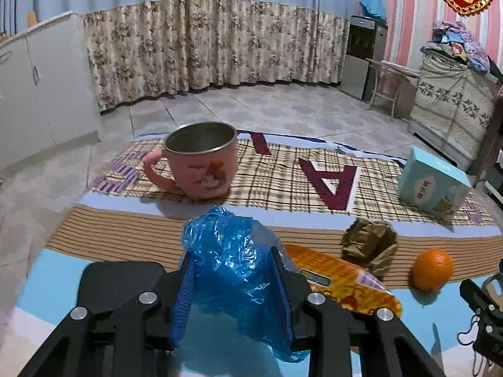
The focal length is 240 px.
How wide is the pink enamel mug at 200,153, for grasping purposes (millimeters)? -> Approximately 103 mm
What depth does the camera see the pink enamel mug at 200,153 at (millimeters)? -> Approximately 215 mm
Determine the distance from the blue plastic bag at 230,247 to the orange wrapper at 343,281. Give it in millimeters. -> Approximately 122 mm
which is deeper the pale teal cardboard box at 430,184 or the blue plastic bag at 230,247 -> The pale teal cardboard box
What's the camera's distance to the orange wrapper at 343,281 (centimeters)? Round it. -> Approximately 17 cm
